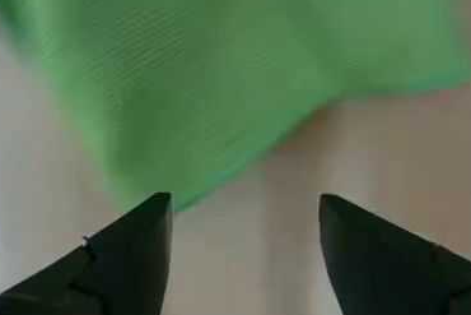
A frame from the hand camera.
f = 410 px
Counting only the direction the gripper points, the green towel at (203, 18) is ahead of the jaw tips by 4.9 cm.
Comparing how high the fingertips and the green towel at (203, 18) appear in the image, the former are lower.
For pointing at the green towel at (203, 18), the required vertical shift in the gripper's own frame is up.
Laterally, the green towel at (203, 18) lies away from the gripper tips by 1.2 cm to the left.
